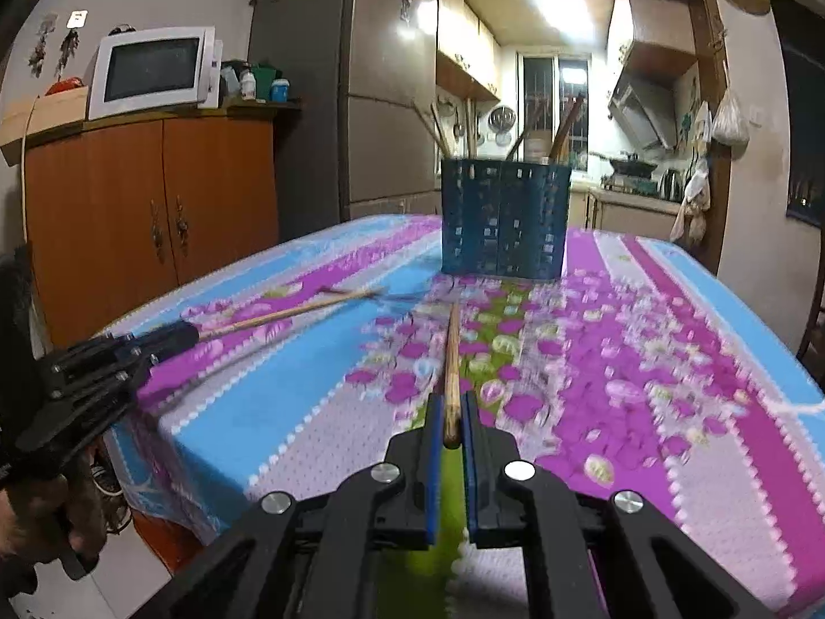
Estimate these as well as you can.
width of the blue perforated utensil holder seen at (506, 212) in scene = 14.0 centimetres
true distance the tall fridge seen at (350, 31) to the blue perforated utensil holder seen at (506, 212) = 93.9 centimetres
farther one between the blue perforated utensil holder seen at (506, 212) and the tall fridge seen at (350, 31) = the tall fridge
